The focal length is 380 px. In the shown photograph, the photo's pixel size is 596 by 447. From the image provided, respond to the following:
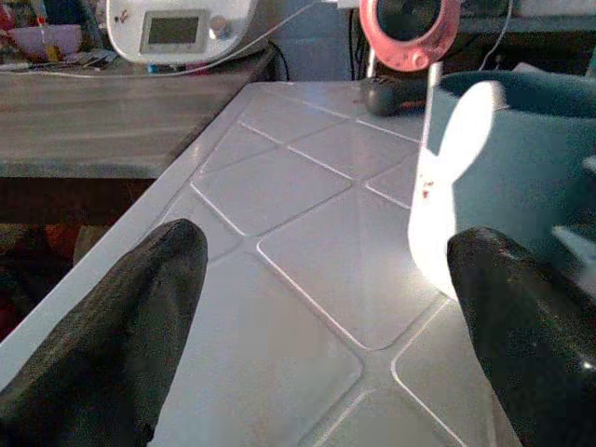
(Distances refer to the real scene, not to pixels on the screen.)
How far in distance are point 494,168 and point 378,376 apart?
0.09m

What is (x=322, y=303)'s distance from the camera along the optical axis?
18.0 centimetres

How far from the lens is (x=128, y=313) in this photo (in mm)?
63

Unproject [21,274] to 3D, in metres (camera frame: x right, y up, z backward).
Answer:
(-0.758, -0.162, -1.042)

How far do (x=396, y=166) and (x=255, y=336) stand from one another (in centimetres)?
20.1

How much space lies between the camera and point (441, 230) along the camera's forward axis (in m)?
0.16

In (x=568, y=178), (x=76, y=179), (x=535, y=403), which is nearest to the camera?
(x=535, y=403)

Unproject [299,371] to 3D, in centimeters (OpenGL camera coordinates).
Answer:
(0.2, -6.1, -14.9)

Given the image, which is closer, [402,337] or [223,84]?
[402,337]

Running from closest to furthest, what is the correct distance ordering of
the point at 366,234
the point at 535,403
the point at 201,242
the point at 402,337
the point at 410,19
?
the point at 535,403 → the point at 201,242 → the point at 402,337 → the point at 366,234 → the point at 410,19

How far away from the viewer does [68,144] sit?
38.8 centimetres

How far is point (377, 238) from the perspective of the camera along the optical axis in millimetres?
223

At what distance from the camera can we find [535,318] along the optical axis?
0.215ft

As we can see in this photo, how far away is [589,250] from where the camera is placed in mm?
119

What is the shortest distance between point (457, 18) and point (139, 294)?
572mm

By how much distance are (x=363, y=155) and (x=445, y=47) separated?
1.000 feet

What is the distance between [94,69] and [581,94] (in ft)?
2.66

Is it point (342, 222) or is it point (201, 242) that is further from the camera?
point (342, 222)

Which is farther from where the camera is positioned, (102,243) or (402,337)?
(102,243)

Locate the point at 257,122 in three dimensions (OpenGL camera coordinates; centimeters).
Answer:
(-4.3, 10.7, -43.0)

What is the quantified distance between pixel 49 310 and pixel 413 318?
172 mm

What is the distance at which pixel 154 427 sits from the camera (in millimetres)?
72

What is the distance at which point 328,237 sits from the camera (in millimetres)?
225
